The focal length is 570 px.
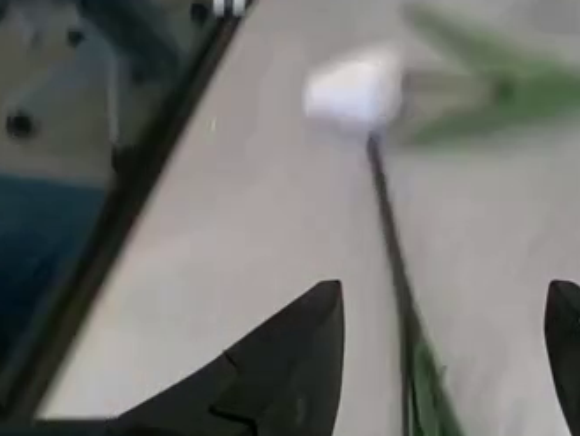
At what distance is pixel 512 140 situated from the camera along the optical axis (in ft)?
0.726

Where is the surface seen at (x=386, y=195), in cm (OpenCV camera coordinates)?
(3.9, -0.9, 22.0)

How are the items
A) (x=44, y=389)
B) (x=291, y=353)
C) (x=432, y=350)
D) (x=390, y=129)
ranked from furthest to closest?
(x=390, y=129), (x=44, y=389), (x=432, y=350), (x=291, y=353)

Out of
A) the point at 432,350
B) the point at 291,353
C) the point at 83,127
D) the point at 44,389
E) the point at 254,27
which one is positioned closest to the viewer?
the point at 291,353

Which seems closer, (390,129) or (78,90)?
(390,129)

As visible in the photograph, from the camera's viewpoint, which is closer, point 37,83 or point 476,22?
point 476,22

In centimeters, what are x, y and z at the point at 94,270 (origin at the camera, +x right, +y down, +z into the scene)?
(-7.3, 2.0, 23.3)

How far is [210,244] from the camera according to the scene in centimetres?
22.8

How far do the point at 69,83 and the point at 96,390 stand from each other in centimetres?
168.7

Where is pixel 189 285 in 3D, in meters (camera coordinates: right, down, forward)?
(-0.035, 0.025, 0.219)

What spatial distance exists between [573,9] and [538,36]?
27mm

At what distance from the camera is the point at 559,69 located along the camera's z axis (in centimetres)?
21.5

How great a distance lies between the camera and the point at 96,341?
0.215m

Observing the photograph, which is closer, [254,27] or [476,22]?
[476,22]

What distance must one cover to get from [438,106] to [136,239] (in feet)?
0.437

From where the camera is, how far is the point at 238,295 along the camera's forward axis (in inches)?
8.28

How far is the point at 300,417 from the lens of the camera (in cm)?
7.4

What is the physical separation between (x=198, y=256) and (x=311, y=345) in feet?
0.501

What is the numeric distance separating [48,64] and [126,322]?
6.226 feet

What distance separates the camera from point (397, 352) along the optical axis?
0.590 feet

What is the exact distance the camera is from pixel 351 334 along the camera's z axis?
0.620 feet

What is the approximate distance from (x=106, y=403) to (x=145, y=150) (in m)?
0.115

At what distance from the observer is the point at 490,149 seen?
221 mm
